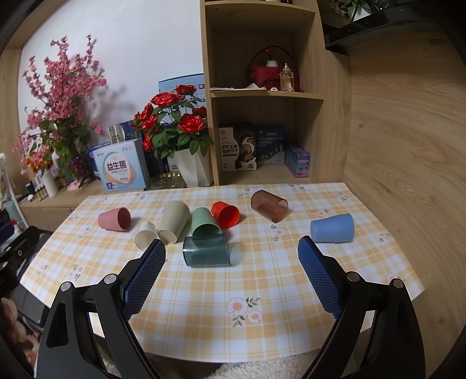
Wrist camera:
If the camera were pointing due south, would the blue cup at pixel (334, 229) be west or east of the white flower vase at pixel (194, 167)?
west
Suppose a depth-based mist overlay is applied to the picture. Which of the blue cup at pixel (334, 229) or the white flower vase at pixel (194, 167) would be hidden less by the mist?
the blue cup
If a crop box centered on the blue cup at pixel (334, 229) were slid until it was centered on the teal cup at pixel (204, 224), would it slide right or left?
left
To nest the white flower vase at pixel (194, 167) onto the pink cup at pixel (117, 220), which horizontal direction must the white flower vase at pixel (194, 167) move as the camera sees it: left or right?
left
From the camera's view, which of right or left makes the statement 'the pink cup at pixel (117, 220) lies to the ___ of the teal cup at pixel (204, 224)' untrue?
right
